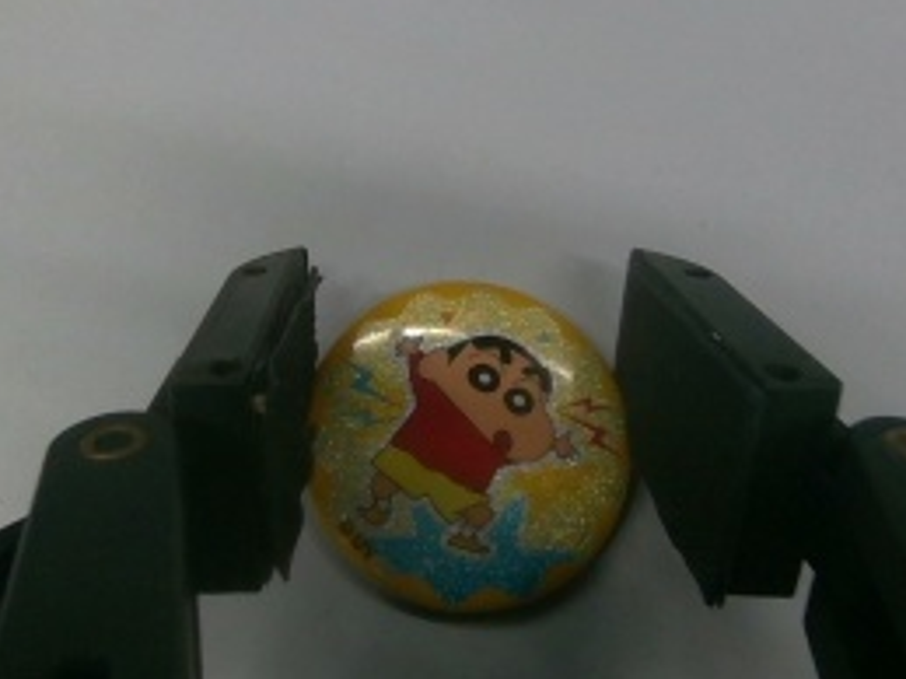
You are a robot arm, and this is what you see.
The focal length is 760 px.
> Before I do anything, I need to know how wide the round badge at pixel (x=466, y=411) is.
3.6 cm
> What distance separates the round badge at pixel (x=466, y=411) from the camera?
8.7 cm
